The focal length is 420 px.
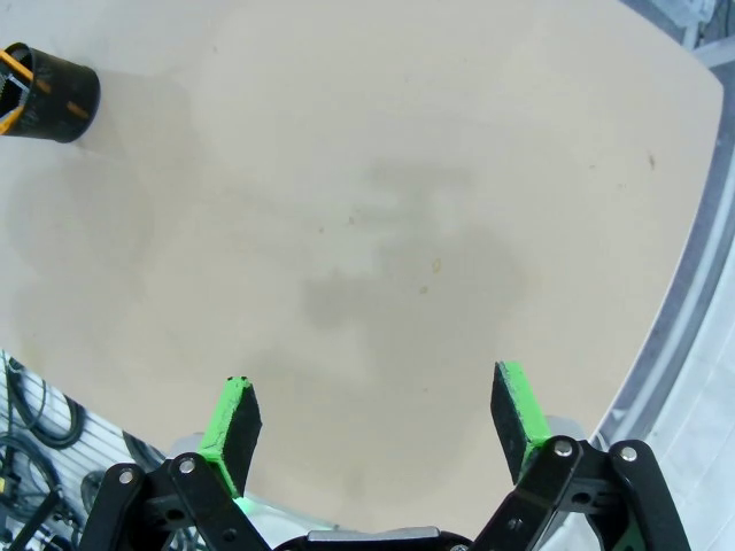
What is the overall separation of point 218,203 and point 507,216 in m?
0.239

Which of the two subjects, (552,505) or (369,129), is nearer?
(552,505)

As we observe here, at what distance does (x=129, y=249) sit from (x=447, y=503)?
15.67 inches

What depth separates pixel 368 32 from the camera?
0.977 ft

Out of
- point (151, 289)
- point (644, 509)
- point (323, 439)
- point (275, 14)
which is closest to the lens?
point (644, 509)

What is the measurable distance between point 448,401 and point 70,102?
43.4 cm

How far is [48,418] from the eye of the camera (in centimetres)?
52.4

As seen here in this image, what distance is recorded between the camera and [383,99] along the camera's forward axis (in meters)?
0.309

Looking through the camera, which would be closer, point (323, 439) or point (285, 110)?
point (285, 110)

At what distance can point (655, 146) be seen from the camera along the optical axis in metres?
0.308

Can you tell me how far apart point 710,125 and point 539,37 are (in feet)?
0.683

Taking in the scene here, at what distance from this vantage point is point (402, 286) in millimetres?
340

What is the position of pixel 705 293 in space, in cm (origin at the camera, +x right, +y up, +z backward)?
(124.4, -3.0, -118.2)

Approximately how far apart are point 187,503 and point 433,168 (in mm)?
293

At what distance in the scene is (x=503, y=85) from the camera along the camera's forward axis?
0.304 m

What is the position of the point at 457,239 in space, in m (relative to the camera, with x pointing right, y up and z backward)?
(0.072, 0.037, -0.331)

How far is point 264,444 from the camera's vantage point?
372 mm

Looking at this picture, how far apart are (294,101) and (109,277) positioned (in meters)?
0.234

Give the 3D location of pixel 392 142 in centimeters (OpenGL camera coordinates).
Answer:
(1.8, 11.3, -31.7)

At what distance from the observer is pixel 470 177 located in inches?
12.63

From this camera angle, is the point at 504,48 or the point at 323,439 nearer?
the point at 504,48

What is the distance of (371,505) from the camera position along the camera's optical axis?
38.6cm

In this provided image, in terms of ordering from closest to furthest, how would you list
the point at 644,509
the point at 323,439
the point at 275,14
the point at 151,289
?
the point at 644,509
the point at 275,14
the point at 151,289
the point at 323,439
